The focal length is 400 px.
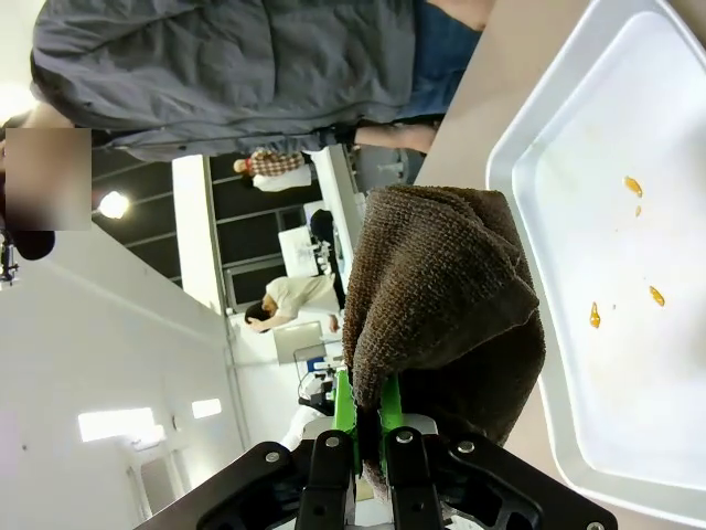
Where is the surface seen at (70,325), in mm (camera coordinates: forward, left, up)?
(2095, 1789, -331)

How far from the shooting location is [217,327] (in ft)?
17.845

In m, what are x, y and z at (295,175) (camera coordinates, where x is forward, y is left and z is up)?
(4.245, 0.630, 1.053)

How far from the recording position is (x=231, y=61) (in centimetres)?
48.2

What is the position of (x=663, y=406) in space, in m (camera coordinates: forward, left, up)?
(0.234, -0.240, -0.104)

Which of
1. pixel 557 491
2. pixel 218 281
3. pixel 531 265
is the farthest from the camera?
pixel 218 281

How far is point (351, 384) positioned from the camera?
0.128 meters

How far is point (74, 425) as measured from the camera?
1.846 meters

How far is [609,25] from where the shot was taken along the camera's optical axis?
0.204m

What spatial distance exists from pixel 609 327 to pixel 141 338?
11.462 ft

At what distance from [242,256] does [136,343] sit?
2839mm

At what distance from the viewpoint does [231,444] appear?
179.74 inches

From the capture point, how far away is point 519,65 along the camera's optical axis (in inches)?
13.39

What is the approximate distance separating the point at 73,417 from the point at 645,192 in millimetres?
2644

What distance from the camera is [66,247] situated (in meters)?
2.204

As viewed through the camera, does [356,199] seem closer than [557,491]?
No

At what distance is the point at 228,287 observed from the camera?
5.655m

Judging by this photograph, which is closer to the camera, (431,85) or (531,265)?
(531,265)

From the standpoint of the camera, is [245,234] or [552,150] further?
[245,234]

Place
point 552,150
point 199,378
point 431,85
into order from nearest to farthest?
point 552,150 → point 431,85 → point 199,378

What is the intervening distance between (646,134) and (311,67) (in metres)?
0.443

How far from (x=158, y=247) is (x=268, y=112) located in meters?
5.429

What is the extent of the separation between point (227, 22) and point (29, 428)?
2.104 m
